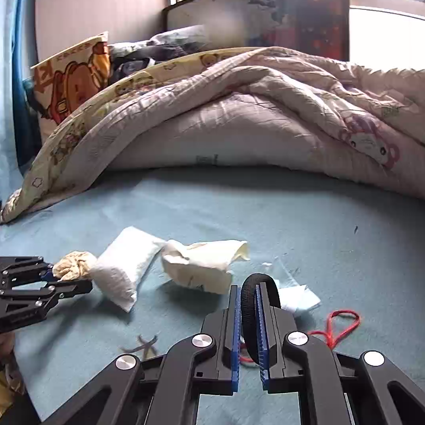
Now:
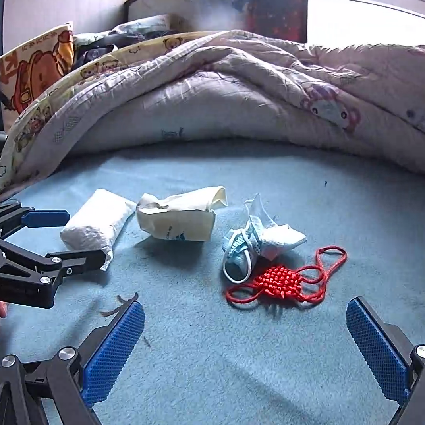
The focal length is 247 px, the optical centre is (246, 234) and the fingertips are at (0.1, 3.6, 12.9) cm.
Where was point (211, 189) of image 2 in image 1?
[234, 243]
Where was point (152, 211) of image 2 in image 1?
[175, 260]
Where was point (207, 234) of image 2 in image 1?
[224, 289]
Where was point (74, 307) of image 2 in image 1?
[98, 339]
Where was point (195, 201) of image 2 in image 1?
[216, 256]
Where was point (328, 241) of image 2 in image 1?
[344, 302]
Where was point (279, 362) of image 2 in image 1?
[270, 420]
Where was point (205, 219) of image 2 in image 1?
[224, 277]
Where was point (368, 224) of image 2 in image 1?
[391, 283]
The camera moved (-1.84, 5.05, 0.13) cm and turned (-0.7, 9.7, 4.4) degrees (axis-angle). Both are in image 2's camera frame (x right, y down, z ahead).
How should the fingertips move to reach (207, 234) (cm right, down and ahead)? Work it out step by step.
Same point in image 1: (224, 289)
Lens distortion: small
Corrected for the turn = (224, 289) rotated by (0.7, -9.7, -4.4) degrees = (185, 291)
Shift in y = 291 − 234 = 57 px
Pixels from centre = 291 − 234 = 57 px
Depth = (focal length × move down − pixels from centre × move ahead) / shift = (247 × 5.05 − 57 × 0.13) / 57 = (1247.35 − 7.41) / 57 = 1239.94 / 57 = 21.8 cm
Right of the camera = (x − centre x) × depth / focal length = (207 − 246) × 21.8 / 247 = -3.4 cm
Down from the camera = (y − centre y) × depth / focal length = (234 − 234) × 21.8 / 247 = 0.0 cm
From the fingertips = (right, down, depth) − fingertips = (-3.4, 0.0, 21.8) − (0.1, 3.6, 12.9) = (-3.5, -3.6, 8.9) cm
Between the fingers? no
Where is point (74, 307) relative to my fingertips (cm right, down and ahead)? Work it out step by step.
Same point in image 1: (98, 339)
Lens distortion: too large to triangulate
Estimated depth ≈ 17.1 cm
Right of the camera ≈ -15.1 cm
Down from the camera ≈ 6.4 cm
From the fingertips = (right, down, depth) − fingertips = (-15.1, 6.4, 17.1) − (0.1, 3.6, 12.9) = (-15.2, 2.8, 4.2) cm
Between the fingers? no
